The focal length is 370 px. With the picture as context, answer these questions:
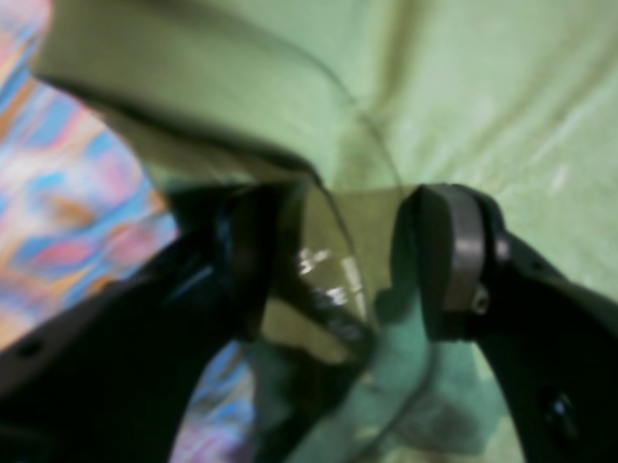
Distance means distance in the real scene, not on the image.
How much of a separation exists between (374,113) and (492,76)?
0.142 ft

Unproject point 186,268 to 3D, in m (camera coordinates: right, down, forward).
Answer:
(-0.025, 0.008, 0.082)

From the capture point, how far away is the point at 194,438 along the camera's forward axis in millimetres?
151

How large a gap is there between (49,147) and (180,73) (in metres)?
0.053

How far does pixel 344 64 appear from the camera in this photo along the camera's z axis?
0.114 m

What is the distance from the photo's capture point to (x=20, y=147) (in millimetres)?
130

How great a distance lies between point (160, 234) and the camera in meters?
0.136

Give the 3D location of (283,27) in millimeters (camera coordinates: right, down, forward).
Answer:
(-7, -62, 113)

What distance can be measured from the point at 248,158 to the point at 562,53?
0.385 ft

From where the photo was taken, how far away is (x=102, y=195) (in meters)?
0.133

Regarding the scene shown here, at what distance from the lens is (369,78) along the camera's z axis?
115mm

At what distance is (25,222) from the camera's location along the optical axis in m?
0.133

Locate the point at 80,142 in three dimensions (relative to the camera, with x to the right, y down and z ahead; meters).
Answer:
(-0.074, -0.029, 0.131)

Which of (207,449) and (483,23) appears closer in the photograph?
(483,23)

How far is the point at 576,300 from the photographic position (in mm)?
60

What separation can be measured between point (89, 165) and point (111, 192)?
11 mm

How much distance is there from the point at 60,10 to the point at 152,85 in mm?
38

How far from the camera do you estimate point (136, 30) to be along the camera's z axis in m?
0.119

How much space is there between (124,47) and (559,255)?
15.8 centimetres

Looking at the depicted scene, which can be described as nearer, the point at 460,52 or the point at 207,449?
the point at 460,52
